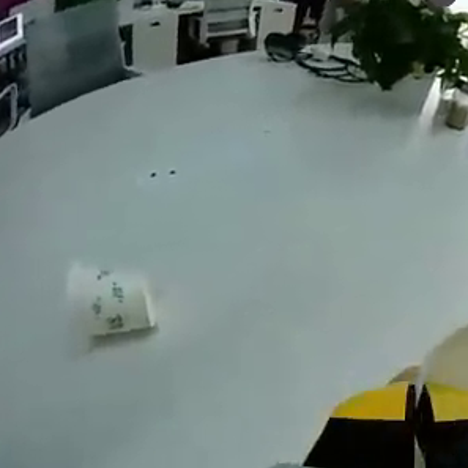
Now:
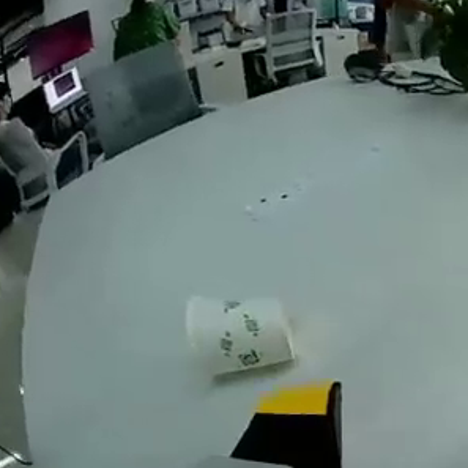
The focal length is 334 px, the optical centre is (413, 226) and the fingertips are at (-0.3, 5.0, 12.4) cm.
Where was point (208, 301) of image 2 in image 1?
[86, 268]
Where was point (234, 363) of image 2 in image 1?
[102, 326]
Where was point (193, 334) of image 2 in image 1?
[71, 298]
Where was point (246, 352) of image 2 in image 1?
[113, 316]
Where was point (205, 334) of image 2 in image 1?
[80, 299]
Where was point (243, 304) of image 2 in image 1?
[113, 273]
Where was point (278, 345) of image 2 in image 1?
[138, 312]
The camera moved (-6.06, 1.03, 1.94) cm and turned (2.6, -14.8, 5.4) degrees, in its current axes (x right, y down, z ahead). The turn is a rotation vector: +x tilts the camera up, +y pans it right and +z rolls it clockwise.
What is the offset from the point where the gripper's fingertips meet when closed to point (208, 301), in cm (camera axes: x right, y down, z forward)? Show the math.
In image 1: (86, 268)
Lens distortion: too large to triangulate
Depth by eye: about 23.0 cm
Right of the camera: about -16.7 cm
Down from the camera: about 6.1 cm
From the fingertips = (right, down, depth) - fingertips = (-16.7, 6.1, 23.0) - (-0.3, 5.0, 12.4) = (-16.4, 1.1, 10.6) cm
Between the fingers? no
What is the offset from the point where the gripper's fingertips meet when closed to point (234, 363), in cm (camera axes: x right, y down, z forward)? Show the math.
In image 1: (102, 326)
Lens distortion: too large to triangulate
Depth by eye: about 22.0 cm
Right of the camera: about -14.2 cm
Down from the camera: about 10.8 cm
From the fingertips = (right, down, depth) - fingertips = (-14.2, 10.8, 22.0) - (-0.3, 5.0, 12.4) = (-13.9, 5.8, 9.6) cm
Between the fingers? no
